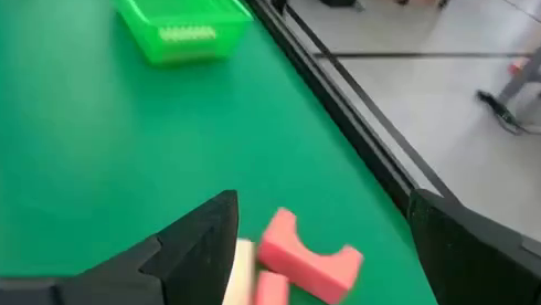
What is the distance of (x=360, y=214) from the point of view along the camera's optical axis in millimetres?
295

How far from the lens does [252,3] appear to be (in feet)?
1.638

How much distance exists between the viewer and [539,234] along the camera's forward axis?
60.72 inches

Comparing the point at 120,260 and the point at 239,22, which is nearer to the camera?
the point at 120,260

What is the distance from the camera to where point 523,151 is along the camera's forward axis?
1946mm

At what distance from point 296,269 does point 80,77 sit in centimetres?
25.2

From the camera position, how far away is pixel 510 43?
10.044ft

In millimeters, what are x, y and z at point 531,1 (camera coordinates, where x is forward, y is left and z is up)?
(3708, -2880, 1662)

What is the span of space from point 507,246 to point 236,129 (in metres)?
0.274

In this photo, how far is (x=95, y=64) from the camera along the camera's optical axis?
1.114 ft

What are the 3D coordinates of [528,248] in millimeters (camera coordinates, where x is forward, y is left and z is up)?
(66, -49, -18)

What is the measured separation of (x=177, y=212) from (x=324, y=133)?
166 millimetres

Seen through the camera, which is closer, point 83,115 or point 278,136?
point 83,115

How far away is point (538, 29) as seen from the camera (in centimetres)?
346.5

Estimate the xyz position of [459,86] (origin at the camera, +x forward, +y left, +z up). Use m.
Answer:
(2.272, -1.252, 0.434)

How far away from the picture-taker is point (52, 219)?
0.232m

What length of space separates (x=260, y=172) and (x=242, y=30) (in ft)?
0.534

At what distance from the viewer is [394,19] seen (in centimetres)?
273.2

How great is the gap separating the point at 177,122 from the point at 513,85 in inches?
96.07

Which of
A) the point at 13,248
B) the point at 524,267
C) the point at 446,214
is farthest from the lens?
the point at 13,248

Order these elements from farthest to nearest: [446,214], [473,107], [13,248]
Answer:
[473,107] → [13,248] → [446,214]

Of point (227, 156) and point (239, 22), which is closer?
point (227, 156)

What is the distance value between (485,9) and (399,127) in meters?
2.650
